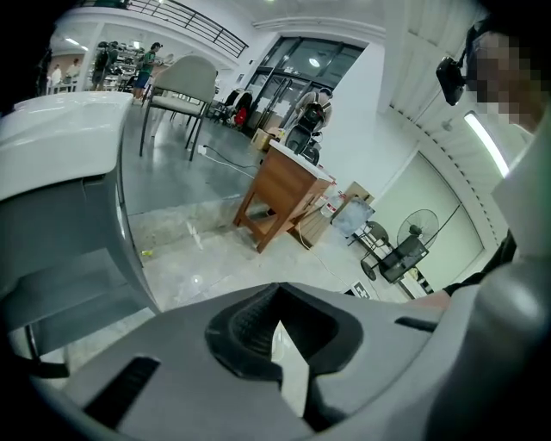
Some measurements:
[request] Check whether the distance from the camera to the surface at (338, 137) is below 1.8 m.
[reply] No.
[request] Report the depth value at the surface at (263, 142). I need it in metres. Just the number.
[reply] 3.03
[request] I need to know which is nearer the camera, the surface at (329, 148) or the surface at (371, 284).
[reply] surface at (371, 284)
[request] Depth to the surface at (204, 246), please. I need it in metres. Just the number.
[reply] 0.85
